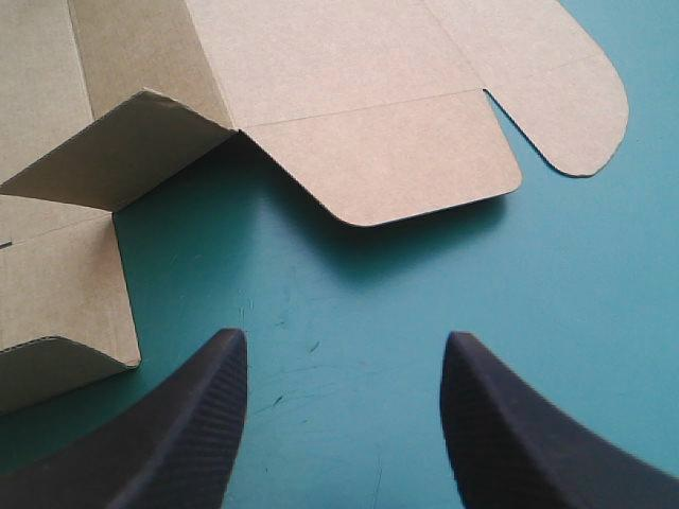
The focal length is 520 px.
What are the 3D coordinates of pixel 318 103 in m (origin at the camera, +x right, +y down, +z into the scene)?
(-0.012, -0.080, 0.331)

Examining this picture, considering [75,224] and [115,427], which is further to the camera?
[75,224]

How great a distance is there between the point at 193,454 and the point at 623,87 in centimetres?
39.0

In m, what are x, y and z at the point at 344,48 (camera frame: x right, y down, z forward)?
(0.004, -0.129, 0.372)

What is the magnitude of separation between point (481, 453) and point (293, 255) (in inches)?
9.00

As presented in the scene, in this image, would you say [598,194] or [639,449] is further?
[598,194]

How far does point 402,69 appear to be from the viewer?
369 millimetres

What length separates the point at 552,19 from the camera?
411mm

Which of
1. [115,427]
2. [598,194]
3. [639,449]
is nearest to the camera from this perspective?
[115,427]

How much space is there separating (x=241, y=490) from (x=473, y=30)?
0.352 m

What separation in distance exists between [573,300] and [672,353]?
0.053 meters

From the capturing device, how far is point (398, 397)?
0.271 m

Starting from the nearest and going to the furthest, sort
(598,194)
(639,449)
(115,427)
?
1. (115,427)
2. (639,449)
3. (598,194)

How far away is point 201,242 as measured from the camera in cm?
32.1

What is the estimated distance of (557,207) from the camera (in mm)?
325

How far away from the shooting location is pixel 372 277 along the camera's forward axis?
30.6cm

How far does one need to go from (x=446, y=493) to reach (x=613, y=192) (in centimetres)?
20.7

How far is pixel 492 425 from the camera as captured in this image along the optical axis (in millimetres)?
88

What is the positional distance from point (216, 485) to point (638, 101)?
380 mm

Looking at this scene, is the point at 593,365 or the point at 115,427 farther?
the point at 593,365

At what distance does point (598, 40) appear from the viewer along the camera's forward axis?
1.308 feet

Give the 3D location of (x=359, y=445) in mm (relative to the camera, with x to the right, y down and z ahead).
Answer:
(10, 107, 260)

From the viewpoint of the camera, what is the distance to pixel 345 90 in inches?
13.51
